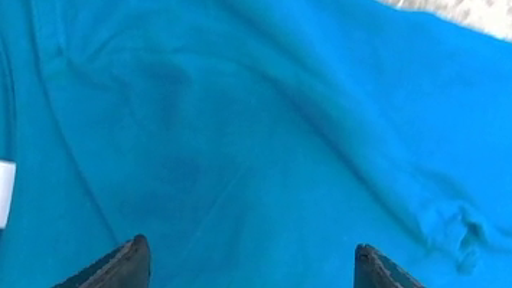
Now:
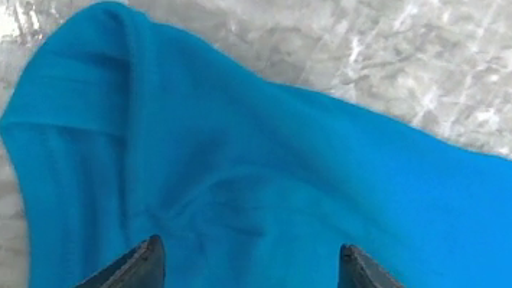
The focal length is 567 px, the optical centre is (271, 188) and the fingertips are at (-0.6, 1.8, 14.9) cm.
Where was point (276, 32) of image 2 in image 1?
out of view
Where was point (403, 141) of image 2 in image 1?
[338, 1]
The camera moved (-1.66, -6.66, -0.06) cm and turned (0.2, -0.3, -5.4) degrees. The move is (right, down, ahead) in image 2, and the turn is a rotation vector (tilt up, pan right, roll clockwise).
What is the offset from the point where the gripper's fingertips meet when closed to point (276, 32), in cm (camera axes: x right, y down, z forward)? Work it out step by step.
In image 1: out of view, so can't triangulate
Depth ≈ 22.9 cm
Right of the camera = (x - centre x) × depth / focal length = (276 - 271) × 22.9 / 567 = 0.2 cm
Down from the camera = (y - centre y) × depth / focal length = (32 - 188) × 22.9 / 567 = -6.3 cm
Offset = (right, down, depth) - fingertips = (0.2, -6.3, 22.9) - (-0.6, 1.8, 14.9) = (0.8, -8.1, 8.0) cm
Is that point where the fingertips would close? no
